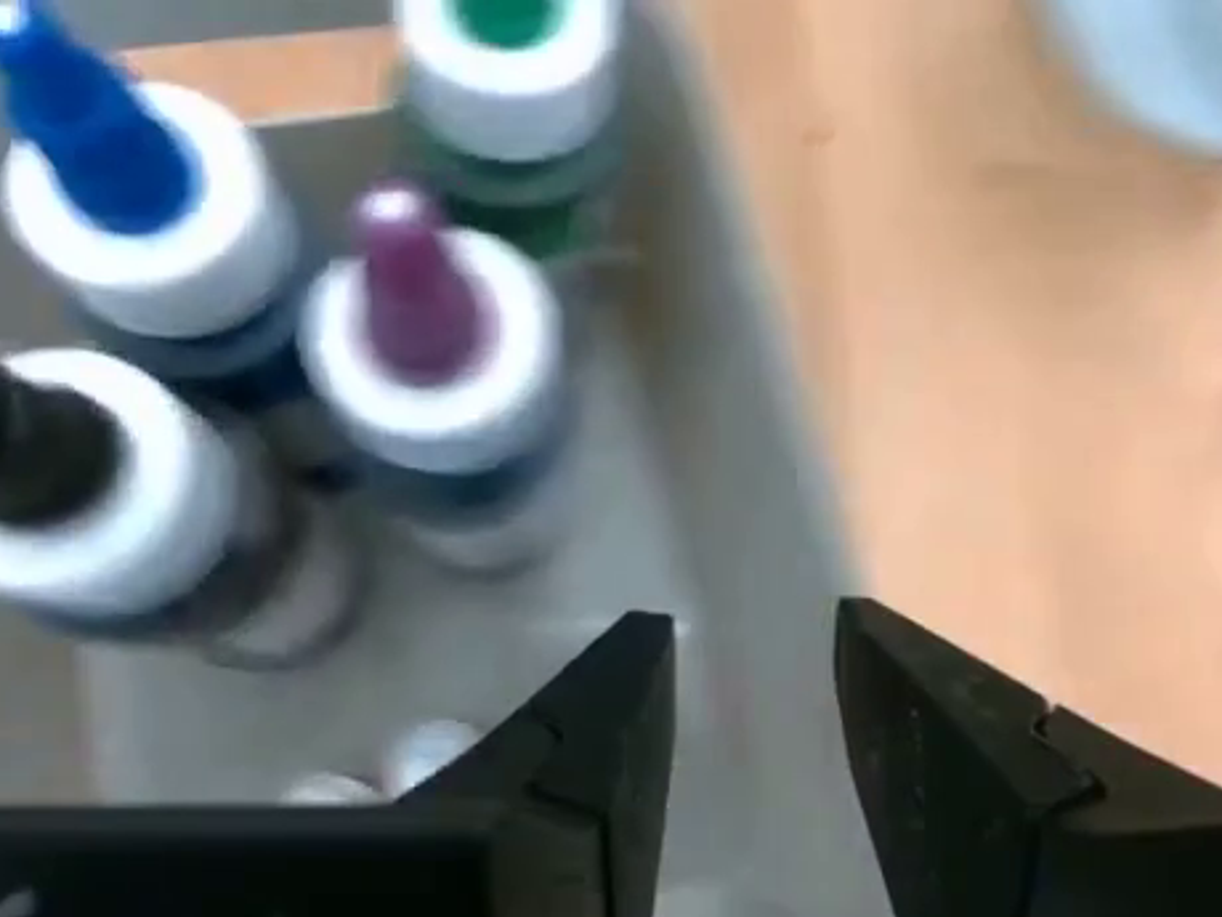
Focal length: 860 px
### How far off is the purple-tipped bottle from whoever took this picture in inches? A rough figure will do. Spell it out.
four inches

